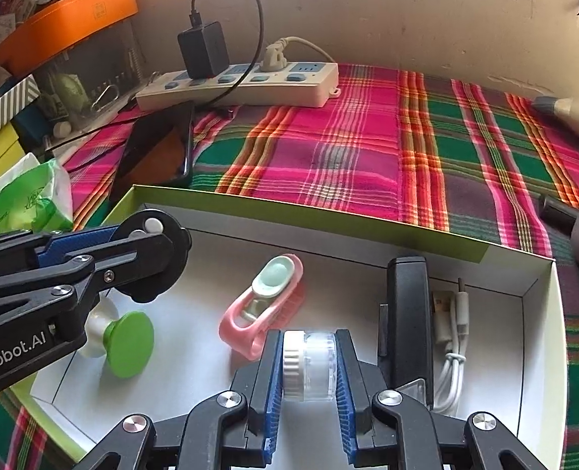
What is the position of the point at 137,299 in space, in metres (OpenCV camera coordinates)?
(-0.073, 0.030, 0.134)

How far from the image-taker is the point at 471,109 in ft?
0.896

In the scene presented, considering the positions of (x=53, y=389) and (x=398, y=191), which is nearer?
(x=53, y=389)

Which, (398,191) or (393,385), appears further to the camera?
(398,191)

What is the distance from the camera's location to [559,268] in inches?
5.48

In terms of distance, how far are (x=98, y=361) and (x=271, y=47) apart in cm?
33.5

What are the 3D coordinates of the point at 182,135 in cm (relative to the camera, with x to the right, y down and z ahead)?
(-9.9, -9.3, 26.7)

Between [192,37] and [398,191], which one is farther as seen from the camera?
[192,37]

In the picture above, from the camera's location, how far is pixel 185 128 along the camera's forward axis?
277 mm

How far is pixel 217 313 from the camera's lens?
0.152m

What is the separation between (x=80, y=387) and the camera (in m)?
0.130

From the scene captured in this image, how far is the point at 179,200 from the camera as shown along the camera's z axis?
6.83 inches

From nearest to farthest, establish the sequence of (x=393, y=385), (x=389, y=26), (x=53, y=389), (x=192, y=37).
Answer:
(x=393, y=385) → (x=53, y=389) → (x=192, y=37) → (x=389, y=26)

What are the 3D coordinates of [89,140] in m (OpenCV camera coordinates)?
(-0.272, -0.133, 0.345)

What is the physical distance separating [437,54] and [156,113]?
1.208 ft

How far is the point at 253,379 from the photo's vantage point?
0.083 m

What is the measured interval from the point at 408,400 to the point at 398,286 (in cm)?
5.8

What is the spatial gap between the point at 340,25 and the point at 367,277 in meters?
0.376

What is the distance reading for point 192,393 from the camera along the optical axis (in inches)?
4.96

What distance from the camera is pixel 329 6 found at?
0.340 m

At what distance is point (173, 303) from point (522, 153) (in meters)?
0.303

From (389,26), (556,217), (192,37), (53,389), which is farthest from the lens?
(389,26)

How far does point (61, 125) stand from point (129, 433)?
20.25 inches
